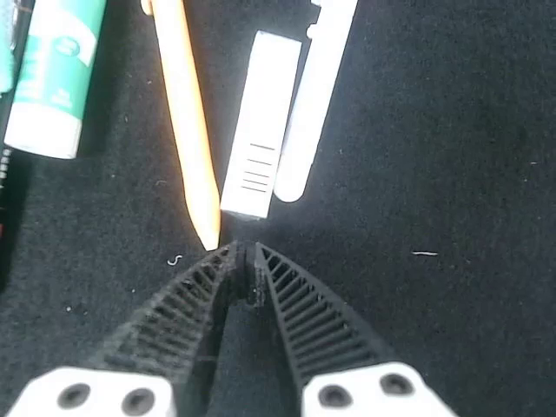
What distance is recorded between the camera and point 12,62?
0.428 ft

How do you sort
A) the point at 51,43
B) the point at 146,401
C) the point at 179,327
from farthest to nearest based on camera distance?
1. the point at 51,43
2. the point at 179,327
3. the point at 146,401

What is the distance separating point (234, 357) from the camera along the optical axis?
135 mm

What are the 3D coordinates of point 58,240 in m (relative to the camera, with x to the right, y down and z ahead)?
(-0.073, 0.013, 0.134)

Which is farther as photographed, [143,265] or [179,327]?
[143,265]

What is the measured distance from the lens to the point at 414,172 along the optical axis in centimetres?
14.7

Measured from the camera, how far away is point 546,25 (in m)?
0.157

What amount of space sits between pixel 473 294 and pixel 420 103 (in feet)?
0.242

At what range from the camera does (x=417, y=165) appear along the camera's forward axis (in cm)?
14.8

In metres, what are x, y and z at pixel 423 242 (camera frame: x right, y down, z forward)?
(0.055, 0.015, 0.145)

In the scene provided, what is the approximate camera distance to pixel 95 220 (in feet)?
0.446

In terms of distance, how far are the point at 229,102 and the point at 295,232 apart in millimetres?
53

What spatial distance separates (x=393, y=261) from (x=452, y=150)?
48 mm

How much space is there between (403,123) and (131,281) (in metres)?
0.113

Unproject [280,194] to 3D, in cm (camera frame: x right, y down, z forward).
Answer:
(0.2, -0.3, 13.8)

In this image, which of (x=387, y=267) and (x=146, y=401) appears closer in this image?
(x=146, y=401)

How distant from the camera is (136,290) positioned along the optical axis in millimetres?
135

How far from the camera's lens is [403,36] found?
0.151m

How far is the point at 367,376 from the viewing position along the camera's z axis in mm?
78

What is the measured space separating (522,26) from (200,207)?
0.473 ft

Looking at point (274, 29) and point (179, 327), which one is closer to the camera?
point (179, 327)

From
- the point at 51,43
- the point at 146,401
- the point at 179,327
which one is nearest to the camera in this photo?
the point at 146,401

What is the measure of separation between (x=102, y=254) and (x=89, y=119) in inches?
1.88
